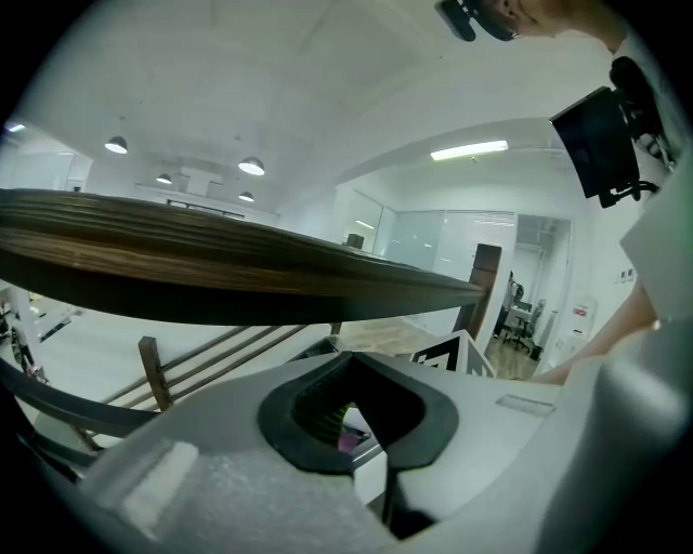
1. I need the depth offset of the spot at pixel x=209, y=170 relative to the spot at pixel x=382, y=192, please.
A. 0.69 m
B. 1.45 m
A
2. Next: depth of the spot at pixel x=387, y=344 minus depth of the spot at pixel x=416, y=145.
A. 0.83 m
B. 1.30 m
A
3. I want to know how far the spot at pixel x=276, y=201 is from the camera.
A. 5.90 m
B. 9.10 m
A
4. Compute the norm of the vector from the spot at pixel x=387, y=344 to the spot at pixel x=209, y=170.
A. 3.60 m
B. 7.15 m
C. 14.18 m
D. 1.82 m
B
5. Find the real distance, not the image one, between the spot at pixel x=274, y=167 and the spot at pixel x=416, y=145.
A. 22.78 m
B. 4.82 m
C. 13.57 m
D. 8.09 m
B
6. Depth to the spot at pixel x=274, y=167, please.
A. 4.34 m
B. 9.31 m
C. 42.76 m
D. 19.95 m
A
